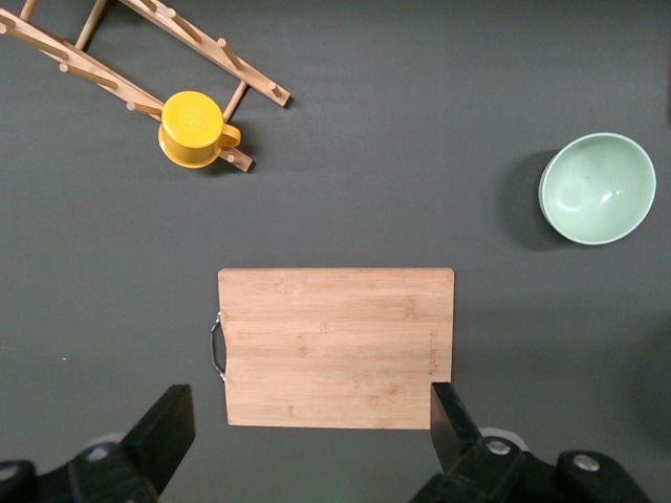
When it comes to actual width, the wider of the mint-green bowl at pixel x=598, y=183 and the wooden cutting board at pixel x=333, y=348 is the wooden cutting board.
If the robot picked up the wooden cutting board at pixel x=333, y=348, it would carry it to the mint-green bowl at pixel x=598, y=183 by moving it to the right in the frame.
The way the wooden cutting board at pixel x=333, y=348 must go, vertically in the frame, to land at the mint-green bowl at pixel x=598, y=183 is up.
